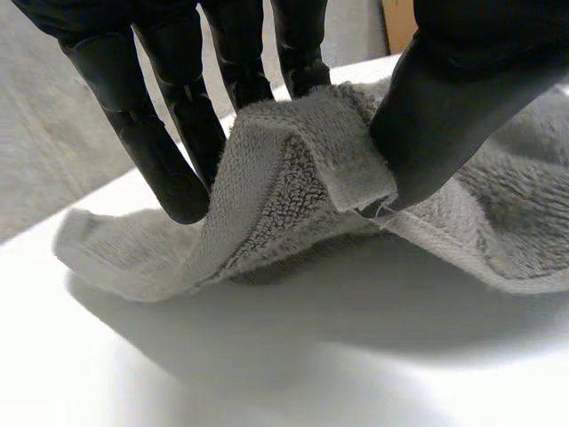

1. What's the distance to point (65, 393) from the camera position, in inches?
8.5
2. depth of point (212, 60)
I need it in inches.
29.6
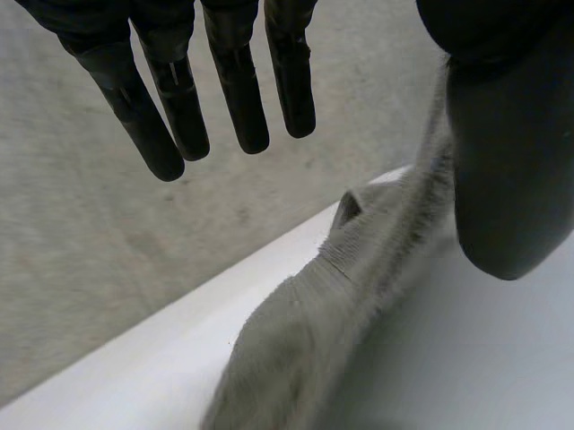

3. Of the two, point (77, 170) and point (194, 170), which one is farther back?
point (194, 170)
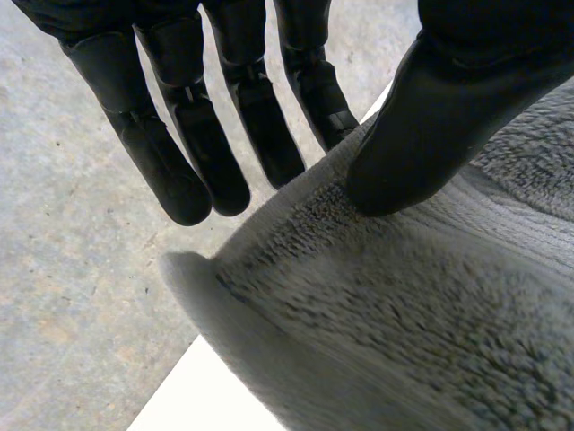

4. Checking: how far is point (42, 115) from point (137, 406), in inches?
16.0
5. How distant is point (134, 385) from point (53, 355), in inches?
4.2
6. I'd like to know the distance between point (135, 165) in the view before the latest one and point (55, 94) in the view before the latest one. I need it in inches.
5.6
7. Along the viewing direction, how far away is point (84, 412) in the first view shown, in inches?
7.9
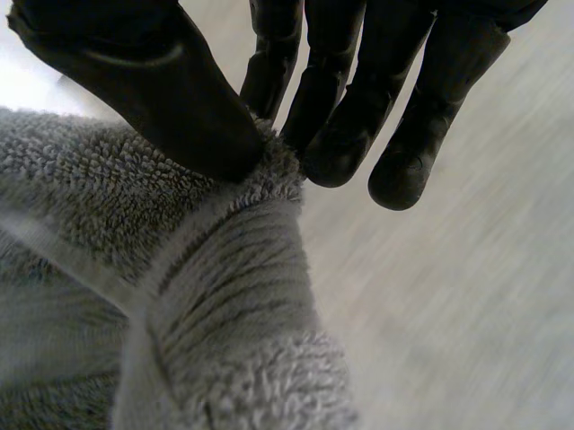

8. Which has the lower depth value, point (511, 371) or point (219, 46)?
point (511, 371)
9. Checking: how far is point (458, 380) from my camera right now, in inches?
21.2
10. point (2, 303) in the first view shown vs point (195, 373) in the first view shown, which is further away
point (2, 303) in the first view shown
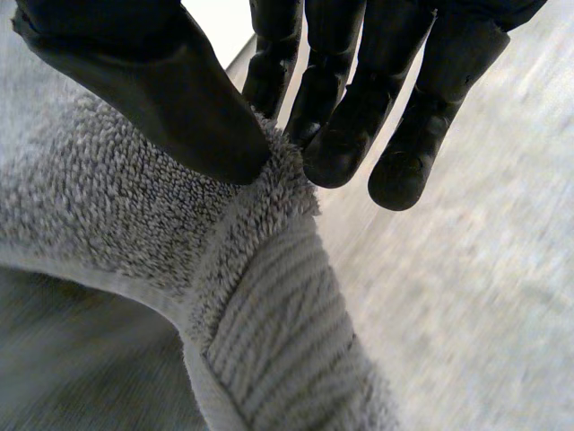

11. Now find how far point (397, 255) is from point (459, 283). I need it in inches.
4.4
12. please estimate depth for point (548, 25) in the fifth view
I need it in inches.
27.6
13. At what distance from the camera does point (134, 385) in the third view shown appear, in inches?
18.4
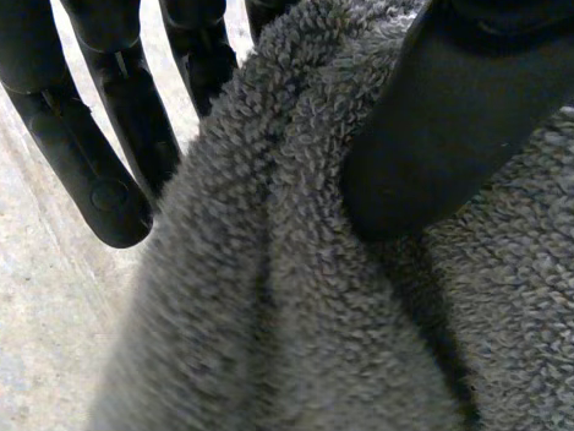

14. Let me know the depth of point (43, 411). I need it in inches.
21.0
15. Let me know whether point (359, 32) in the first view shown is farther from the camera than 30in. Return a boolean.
True
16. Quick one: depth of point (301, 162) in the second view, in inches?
29.9
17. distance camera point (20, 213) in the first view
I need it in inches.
20.6
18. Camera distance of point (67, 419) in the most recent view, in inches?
21.3
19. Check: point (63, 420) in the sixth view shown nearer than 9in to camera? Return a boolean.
False
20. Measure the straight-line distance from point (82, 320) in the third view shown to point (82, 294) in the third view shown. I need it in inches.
1.3
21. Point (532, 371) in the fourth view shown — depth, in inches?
20.1
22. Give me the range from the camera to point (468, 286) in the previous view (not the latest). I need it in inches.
23.3
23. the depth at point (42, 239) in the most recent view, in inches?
23.9
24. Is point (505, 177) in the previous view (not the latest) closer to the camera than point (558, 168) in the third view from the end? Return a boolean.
False
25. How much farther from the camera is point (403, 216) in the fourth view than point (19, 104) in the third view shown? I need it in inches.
5.1
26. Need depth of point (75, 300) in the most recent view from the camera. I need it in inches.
23.6
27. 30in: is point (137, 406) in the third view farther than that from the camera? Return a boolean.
False
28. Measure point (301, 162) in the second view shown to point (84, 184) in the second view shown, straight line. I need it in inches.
16.4
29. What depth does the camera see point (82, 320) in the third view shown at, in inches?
17.7
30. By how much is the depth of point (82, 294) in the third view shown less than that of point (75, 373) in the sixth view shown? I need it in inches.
4.4
